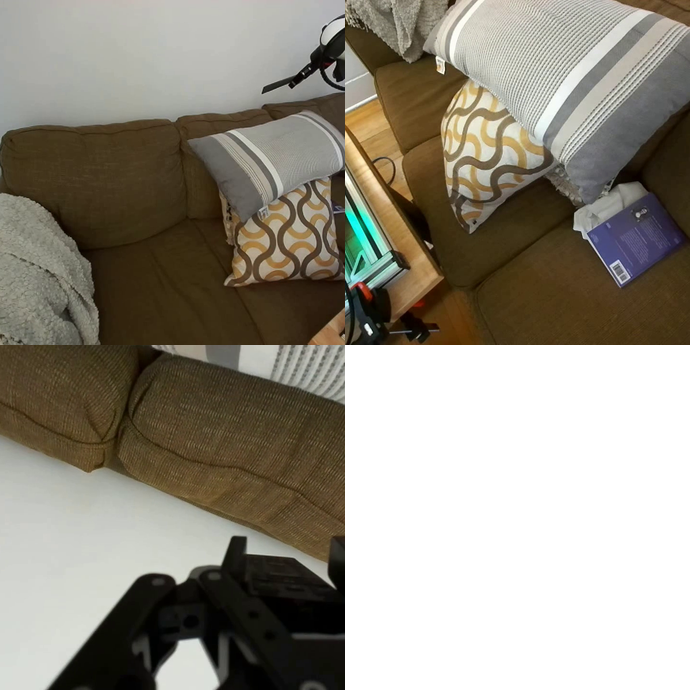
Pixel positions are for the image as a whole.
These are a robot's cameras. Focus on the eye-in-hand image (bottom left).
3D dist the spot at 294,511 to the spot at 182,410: 21cm.
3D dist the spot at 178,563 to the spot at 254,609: 61cm.
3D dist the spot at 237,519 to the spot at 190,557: 12cm.
